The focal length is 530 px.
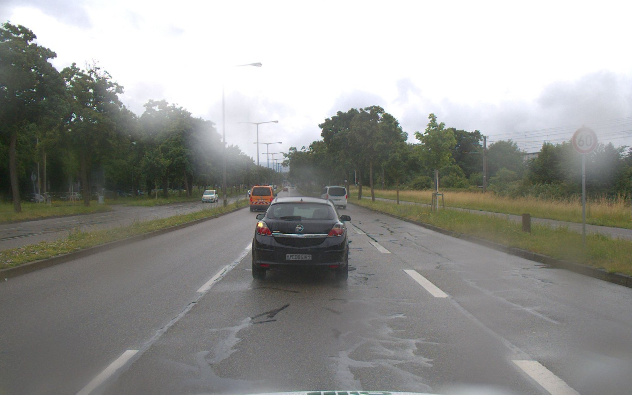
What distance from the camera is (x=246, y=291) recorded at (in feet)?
26.5

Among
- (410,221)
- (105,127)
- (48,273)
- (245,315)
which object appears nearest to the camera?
(245,315)

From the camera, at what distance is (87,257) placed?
1186 centimetres

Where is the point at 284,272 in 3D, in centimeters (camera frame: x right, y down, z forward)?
(-56, 115, 827)

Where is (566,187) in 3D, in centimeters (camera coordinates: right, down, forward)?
(2012, -57, 4363)

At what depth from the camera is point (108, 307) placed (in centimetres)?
701

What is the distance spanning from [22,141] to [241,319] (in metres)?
36.3

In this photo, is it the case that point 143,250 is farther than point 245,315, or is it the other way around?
point 143,250

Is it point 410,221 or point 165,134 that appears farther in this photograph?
point 165,134

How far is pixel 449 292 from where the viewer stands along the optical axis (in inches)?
337

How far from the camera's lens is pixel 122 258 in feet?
38.5

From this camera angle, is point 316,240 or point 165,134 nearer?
point 316,240

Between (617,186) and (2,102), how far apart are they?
44011mm

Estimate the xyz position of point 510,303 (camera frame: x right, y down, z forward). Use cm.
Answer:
(272, 149, 764)

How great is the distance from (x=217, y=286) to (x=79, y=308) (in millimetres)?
2112

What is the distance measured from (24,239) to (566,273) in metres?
11.5

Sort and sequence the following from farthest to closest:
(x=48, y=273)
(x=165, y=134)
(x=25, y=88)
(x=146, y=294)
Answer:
(x=165, y=134) → (x=25, y=88) → (x=48, y=273) → (x=146, y=294)

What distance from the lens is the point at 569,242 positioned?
46.2ft

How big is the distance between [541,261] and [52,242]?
12093 millimetres

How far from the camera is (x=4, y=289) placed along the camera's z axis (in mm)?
8008

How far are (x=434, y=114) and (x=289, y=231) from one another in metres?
22.5

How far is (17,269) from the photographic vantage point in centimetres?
932

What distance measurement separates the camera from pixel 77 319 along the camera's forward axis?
6211mm
